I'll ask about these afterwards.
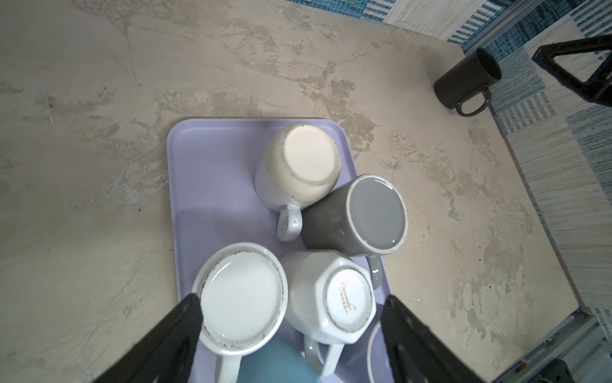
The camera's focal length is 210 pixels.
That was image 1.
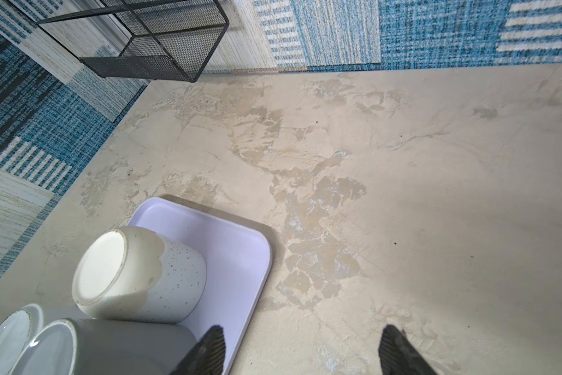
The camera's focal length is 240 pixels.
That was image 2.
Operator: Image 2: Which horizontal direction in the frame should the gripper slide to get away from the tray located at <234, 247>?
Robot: right
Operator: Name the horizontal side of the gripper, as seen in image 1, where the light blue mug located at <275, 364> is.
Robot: left
